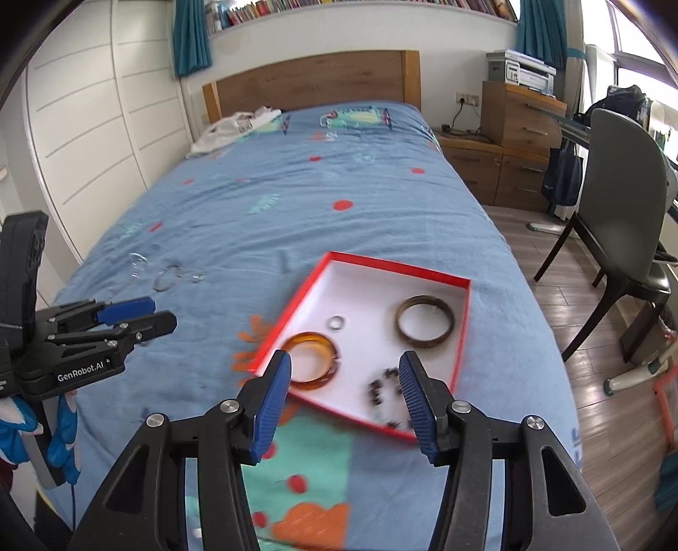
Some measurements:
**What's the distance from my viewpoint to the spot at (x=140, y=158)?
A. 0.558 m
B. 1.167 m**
B

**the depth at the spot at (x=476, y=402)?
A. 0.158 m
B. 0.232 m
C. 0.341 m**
B

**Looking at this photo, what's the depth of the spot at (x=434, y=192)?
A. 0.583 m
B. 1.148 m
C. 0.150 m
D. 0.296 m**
A

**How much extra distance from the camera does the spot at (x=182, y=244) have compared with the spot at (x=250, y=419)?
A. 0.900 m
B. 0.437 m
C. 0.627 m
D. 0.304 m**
B

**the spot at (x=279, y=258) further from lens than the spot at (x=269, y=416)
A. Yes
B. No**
A

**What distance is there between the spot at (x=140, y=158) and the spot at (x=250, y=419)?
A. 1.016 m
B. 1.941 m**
B

